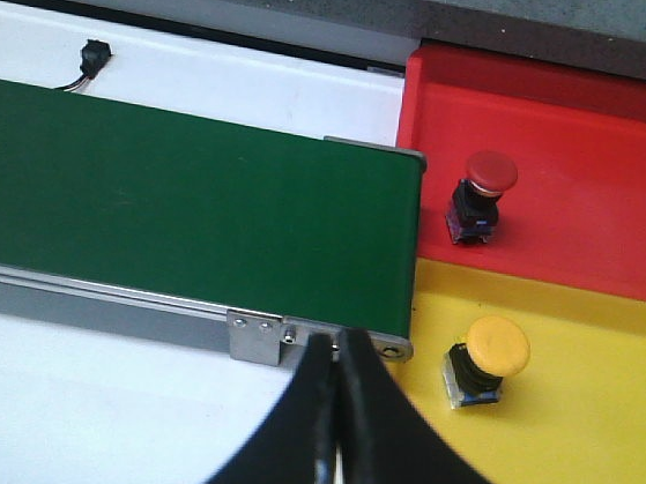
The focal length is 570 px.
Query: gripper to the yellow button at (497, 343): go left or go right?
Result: right
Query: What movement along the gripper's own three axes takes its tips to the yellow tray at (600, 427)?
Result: right: 17.3 cm, down: 19.5 cm and forward: 21.7 cm
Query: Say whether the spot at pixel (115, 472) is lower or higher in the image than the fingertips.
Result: lower
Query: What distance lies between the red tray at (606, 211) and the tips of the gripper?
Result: 44.9 cm
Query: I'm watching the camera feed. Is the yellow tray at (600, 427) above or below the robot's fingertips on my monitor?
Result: below
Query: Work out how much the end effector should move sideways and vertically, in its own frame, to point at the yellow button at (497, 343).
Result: right: 9.1 cm and down: 11.5 cm
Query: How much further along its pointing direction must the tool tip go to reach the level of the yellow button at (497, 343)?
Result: 19.3 cm
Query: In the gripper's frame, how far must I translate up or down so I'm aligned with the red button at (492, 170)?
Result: down: 3.9 cm
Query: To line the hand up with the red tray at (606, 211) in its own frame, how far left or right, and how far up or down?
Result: right: 22.9 cm and down: 9.7 cm
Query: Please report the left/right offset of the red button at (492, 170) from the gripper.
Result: right: 10.8 cm
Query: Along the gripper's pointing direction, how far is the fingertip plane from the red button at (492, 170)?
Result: 30.0 cm
